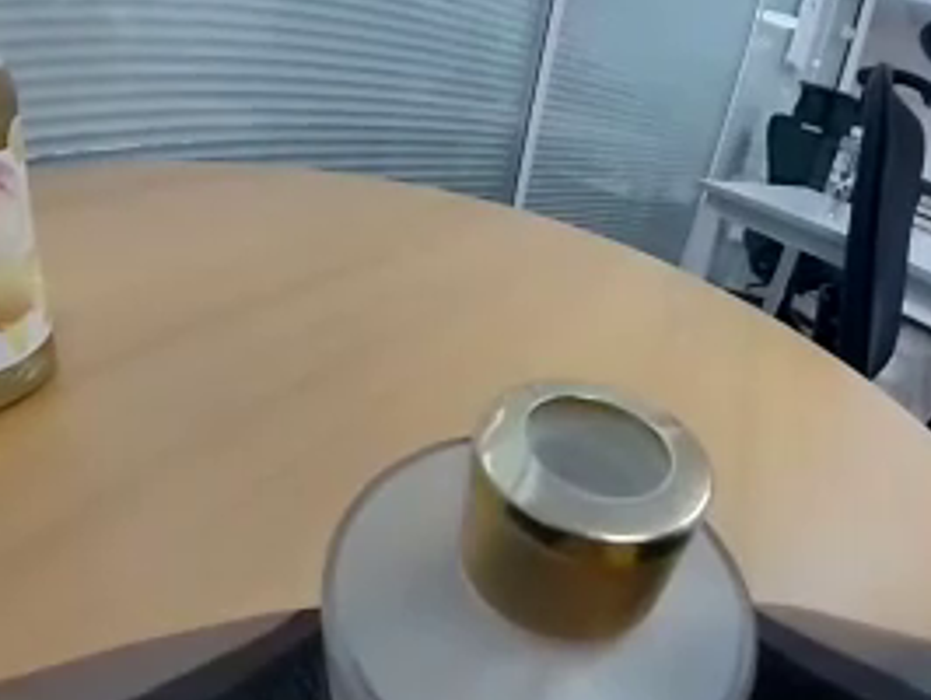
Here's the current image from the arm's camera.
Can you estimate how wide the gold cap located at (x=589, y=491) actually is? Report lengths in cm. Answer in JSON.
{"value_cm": 2.4}
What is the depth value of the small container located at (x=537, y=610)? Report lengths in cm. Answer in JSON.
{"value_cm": 5.6}
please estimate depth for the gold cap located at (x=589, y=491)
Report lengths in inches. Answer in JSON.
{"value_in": 2.2}
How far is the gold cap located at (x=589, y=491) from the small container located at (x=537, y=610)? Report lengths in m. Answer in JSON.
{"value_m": 0.015}
